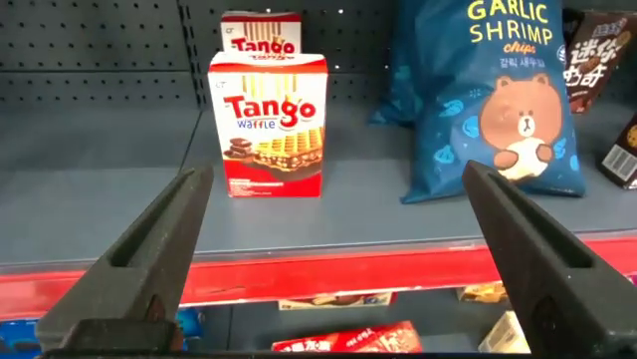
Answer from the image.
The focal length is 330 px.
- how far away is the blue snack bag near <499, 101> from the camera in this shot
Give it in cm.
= 28.2
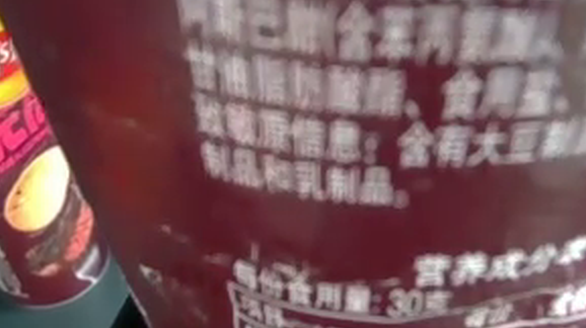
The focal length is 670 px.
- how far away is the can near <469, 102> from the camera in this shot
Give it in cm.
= 3.8
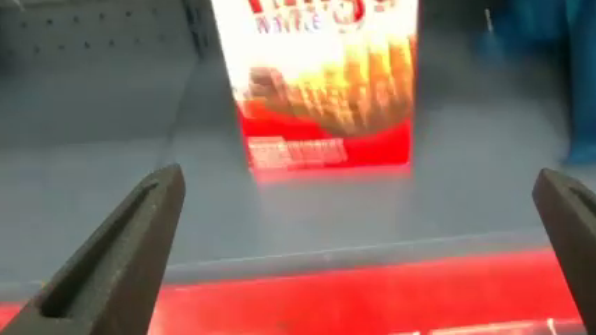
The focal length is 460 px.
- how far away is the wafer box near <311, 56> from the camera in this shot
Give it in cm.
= 23.6
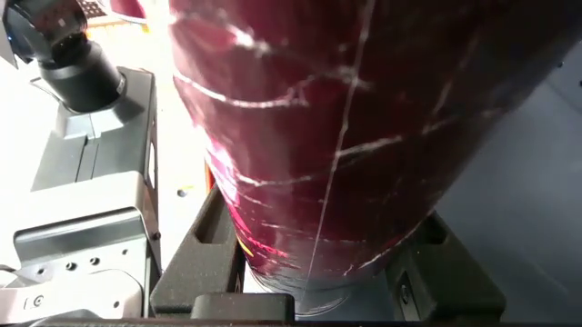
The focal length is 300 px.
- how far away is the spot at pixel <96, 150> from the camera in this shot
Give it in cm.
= 36.6
